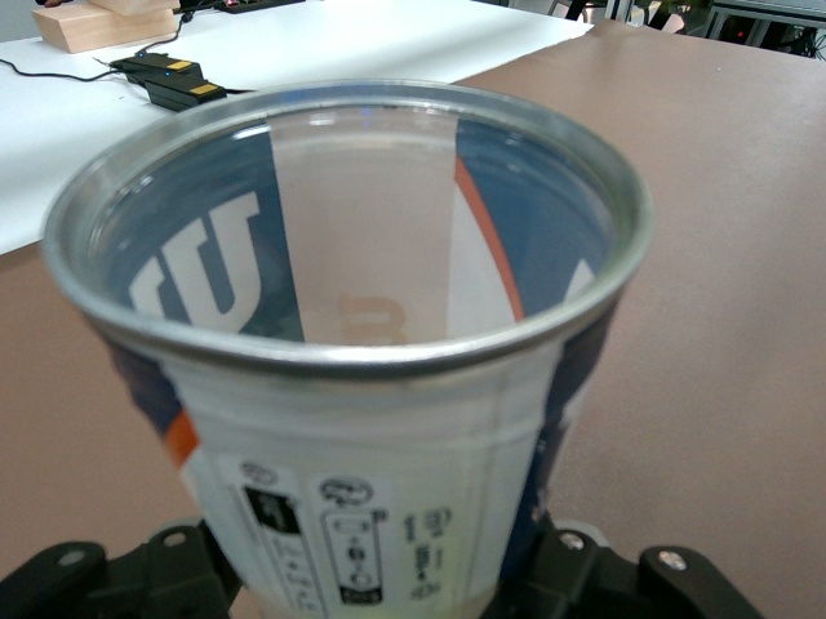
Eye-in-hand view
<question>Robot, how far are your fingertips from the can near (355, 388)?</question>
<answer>0.113 metres.</answer>
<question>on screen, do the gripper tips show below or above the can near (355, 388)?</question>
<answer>Below.</answer>
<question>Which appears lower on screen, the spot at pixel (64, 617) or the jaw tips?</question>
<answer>The spot at pixel (64, 617).</answer>
